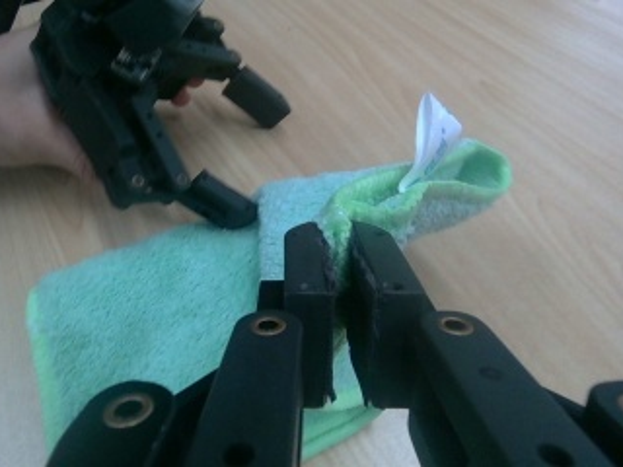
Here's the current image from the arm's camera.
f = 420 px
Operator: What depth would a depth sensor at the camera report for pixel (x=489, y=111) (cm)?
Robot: 29.4cm
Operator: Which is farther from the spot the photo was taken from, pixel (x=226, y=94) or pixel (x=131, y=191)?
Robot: pixel (x=226, y=94)
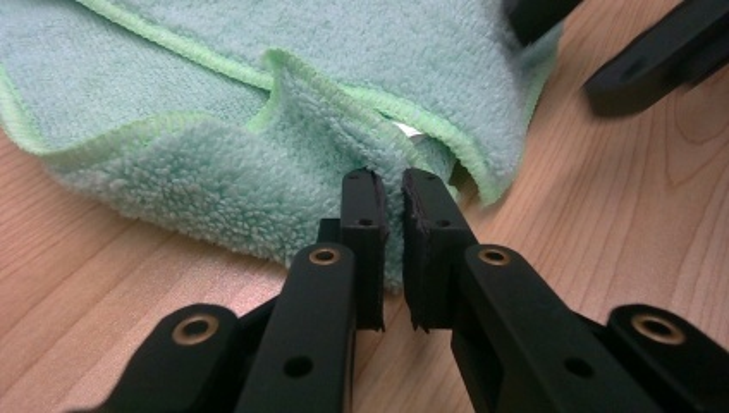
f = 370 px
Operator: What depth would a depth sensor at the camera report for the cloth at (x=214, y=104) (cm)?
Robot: 11.7cm
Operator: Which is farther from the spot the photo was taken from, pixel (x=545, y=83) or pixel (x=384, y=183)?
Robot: pixel (x=545, y=83)
